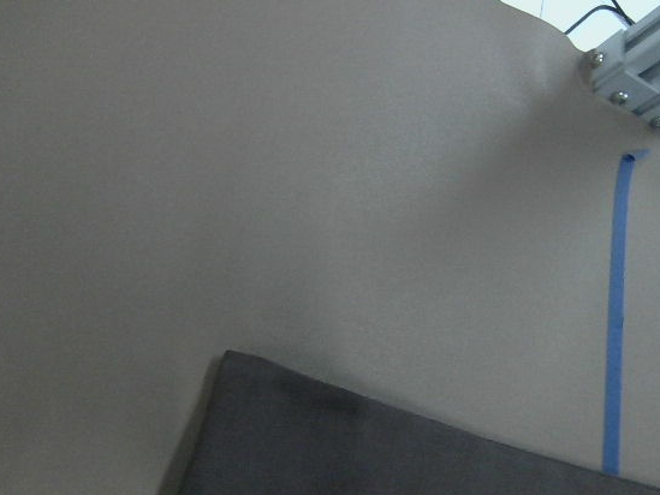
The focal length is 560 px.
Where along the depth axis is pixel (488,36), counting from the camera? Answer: 31.2 cm
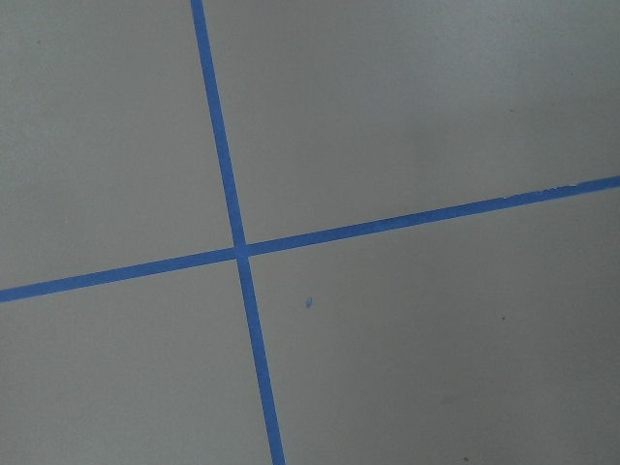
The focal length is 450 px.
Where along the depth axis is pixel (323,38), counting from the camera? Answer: 39.8 cm
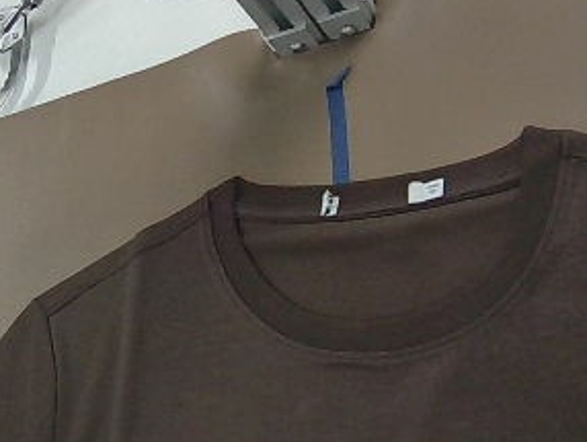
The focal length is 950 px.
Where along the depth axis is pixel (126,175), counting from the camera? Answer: 60.8 cm
